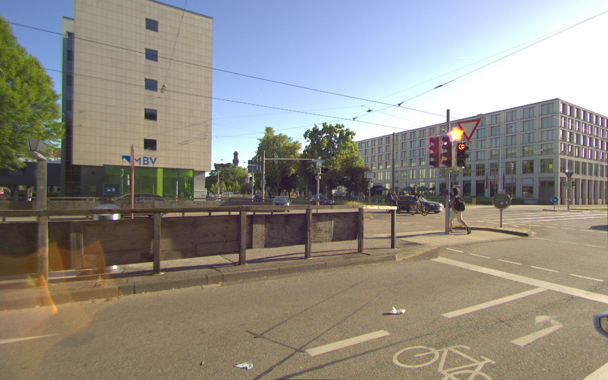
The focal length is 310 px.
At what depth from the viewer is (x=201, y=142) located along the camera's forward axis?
38.6m

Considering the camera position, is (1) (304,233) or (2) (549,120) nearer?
(1) (304,233)

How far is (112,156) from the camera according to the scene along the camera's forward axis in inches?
1336

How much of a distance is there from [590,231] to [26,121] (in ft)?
118

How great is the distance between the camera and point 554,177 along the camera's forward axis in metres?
69.8

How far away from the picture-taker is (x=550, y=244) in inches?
370

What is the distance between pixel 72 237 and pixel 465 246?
888cm

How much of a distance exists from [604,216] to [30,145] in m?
27.5

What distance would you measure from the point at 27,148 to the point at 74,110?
2473cm

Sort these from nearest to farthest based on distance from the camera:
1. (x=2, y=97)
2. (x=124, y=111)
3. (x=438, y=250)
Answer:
1. (x=438, y=250)
2. (x=2, y=97)
3. (x=124, y=111)

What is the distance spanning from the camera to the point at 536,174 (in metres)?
72.8

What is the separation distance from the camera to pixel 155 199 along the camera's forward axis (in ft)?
53.3

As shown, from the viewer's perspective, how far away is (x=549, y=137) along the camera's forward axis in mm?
70457

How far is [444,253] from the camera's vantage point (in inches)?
303

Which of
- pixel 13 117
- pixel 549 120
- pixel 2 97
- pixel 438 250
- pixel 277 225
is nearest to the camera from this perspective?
pixel 277 225

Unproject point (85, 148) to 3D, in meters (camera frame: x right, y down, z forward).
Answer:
(-23.18, -4.44, 32.68)

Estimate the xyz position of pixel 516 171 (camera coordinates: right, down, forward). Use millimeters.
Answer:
(51522, -4840, 76454)

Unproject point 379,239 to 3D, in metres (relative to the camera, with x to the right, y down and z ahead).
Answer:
(2.19, 1.37, 9.38)

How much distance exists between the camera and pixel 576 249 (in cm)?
859

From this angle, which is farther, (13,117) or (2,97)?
(13,117)

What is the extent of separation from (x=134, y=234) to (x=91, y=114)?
35.4 metres

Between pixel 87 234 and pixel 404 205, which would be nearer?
pixel 87 234

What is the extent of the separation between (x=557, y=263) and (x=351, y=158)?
51.8 m
